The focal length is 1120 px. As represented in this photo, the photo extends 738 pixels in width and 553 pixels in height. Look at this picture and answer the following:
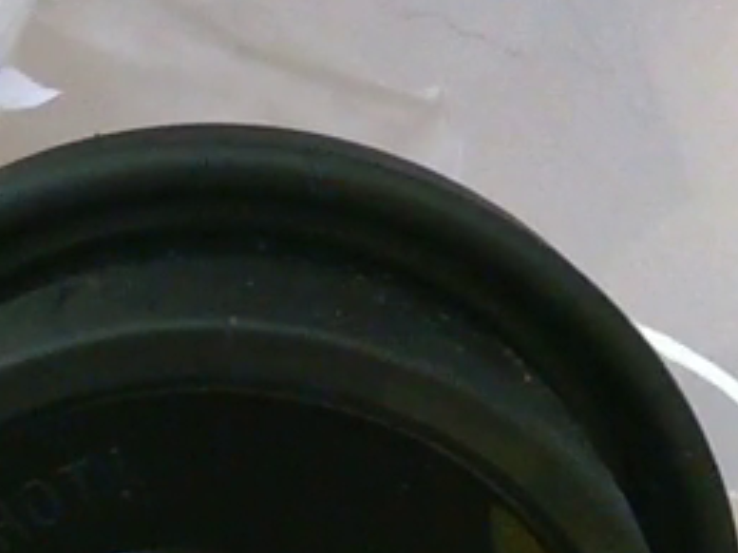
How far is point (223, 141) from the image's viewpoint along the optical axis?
0.087m

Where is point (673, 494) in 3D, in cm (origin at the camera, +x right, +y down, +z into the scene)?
(2.5, 1.8, 9.8)

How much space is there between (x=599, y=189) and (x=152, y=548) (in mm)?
641

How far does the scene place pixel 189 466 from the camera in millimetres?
75

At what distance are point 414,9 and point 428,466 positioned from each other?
64.8cm

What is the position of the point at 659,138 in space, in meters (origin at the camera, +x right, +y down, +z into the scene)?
(0.180, -0.088, 0.741)

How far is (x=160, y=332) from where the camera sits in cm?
7.1

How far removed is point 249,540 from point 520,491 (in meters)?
0.019

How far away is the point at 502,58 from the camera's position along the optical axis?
28.09 inches

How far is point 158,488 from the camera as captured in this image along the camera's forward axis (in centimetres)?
7.6

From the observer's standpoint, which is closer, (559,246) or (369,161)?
(369,161)

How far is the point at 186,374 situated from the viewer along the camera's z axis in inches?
2.83

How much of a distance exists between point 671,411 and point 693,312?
610 mm

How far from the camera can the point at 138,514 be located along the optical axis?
76 millimetres

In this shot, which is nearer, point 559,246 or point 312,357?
point 312,357

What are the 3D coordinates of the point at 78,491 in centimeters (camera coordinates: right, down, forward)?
(-2.0, 1.5, 7.5)

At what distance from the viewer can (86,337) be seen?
71mm

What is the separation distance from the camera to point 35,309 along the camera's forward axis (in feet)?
0.255
